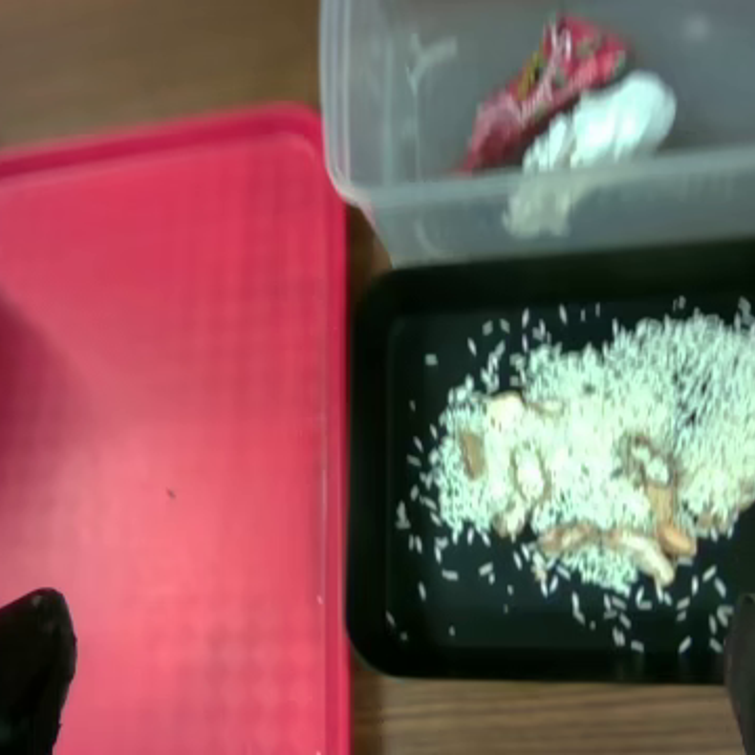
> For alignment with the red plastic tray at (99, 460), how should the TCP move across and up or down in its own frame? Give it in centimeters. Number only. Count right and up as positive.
-16.8, -12.8
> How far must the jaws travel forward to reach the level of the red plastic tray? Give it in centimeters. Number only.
25.1
